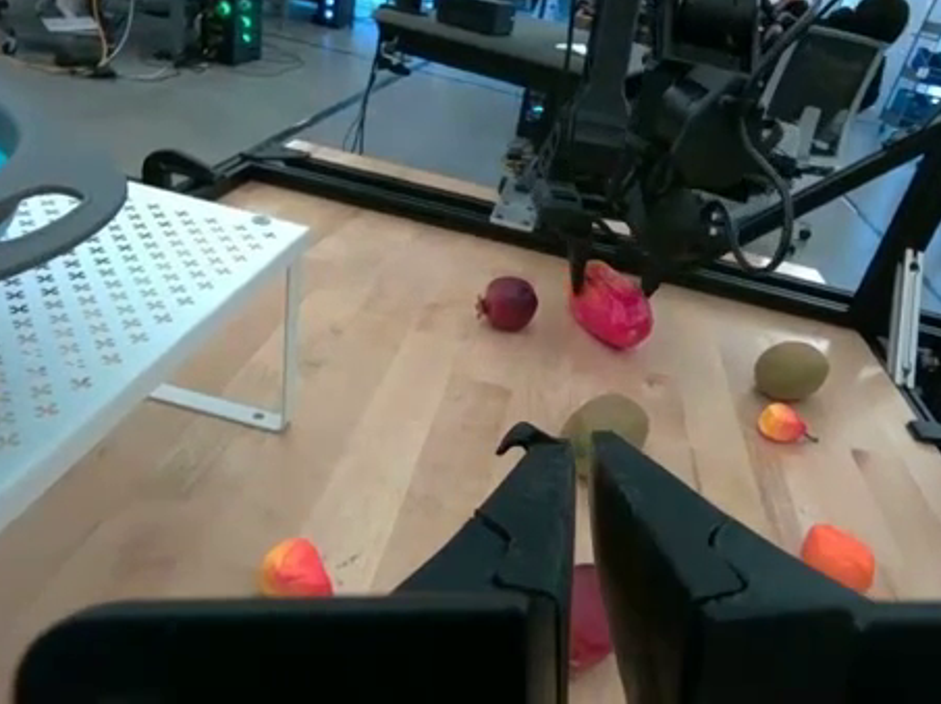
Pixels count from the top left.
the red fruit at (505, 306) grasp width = 4.7 cm
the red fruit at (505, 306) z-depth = 58.2 cm
